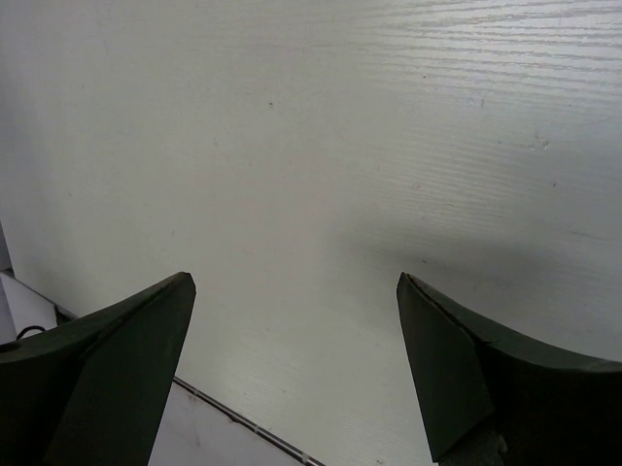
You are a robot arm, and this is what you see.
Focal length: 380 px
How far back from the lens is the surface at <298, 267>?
32.4 cm

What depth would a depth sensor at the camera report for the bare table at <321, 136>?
27.6 cm

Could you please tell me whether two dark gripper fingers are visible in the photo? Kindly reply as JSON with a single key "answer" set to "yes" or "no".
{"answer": "yes"}

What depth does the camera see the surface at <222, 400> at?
44.8 cm

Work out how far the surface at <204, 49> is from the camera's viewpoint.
30.9 cm

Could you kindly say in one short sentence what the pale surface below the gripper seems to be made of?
It seems to be made of wood or a wood-effect laminate, with visible grain lines.

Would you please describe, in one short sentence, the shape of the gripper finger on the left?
The left finger is roughly wedge-shaped, tapering to a blunt tip.

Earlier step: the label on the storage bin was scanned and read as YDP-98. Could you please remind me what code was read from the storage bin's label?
It was YDP-98.

